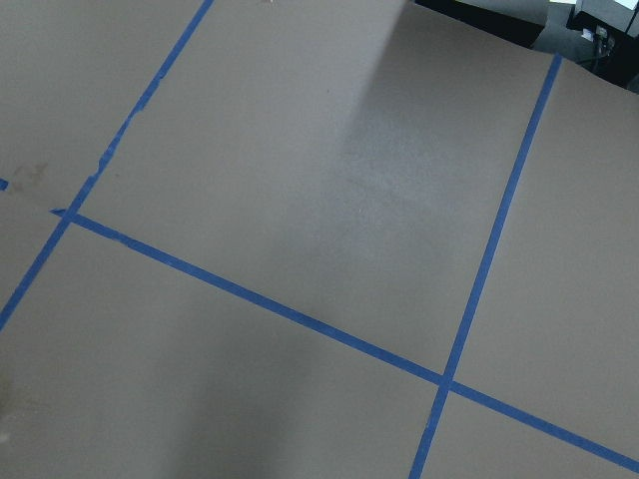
1. What's the distance from my viewpoint to the spot at (x=584, y=394)? (in centimeters) Leave out the unit.
44.3
2. Along the viewing direction, how far away is the spot at (x=553, y=55)? (in centimeters) Leave out the unit.
54.7
3. Let me know the depth of the spot at (x=5, y=448). (in centimeters) Leave out the unit.
39.5
4. Please report the distance between the lens and the spot at (x=337, y=28). (in centimeters) Leave out the unit.
54.0
5. How far does the camera sit from the spot at (x=258, y=385)? (in centimeters) Leave out the unit.
42.4
6. How far is the spot at (x=584, y=394) away from the spot at (x=552, y=394)? (in centimeters) Leave out the unit.
3.2
7. Distance of the spot at (x=552, y=394) from the lens? (in centimeters) Leave out the unit.
44.2
8. What distance is the spot at (x=243, y=427) from the camera at? (in centimeters) Leave out the unit.
41.4
